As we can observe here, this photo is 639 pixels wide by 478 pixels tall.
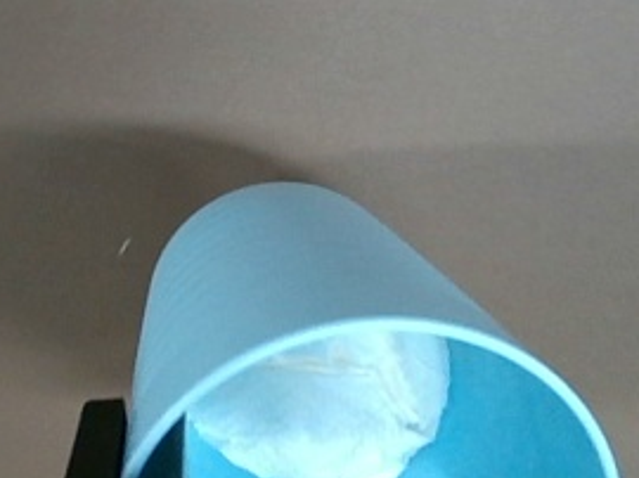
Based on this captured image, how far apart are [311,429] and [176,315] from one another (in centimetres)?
5.2

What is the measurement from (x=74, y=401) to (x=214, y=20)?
0.111m

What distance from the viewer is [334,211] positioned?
0.204 metres

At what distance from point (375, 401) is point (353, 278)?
5.8 centimetres

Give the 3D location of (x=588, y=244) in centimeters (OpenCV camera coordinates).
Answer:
(6.6, 0.1, 24.2)

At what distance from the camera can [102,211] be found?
0.723 feet

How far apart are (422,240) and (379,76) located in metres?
0.045

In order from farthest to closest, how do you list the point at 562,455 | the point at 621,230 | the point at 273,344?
the point at 621,230, the point at 562,455, the point at 273,344

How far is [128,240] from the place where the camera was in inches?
8.86

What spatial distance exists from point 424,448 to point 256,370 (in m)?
0.038

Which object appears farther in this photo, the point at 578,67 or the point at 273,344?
the point at 578,67

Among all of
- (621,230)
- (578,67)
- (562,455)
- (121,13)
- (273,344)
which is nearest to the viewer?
(273,344)

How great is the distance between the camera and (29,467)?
25.5cm

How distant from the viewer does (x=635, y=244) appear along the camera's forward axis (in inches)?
9.58

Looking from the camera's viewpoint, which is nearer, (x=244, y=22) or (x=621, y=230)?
(x=244, y=22)

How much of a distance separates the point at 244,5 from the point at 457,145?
2.43 inches

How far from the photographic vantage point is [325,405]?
20.1 cm

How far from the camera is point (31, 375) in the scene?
0.241 meters

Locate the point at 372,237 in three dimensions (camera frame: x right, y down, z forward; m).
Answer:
(0.010, -0.001, 0.194)

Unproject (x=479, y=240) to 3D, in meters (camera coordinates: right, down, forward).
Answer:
(0.039, 0.000, 0.237)

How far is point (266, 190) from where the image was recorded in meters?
0.216

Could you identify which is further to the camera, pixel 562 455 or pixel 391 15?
pixel 391 15

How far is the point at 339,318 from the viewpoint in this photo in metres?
0.130
